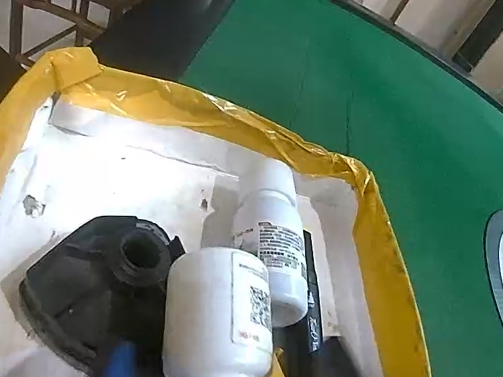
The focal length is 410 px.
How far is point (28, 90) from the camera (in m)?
0.136
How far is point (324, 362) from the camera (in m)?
0.102
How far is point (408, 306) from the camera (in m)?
0.176
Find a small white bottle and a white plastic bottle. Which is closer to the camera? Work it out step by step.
Small white bottle: pixel (268, 227), depth ≈ 17.2 cm
White plastic bottle: pixel (216, 338), depth ≈ 10.6 cm
Compare the depths: 10.6 < 17.2
Answer: white plastic bottle
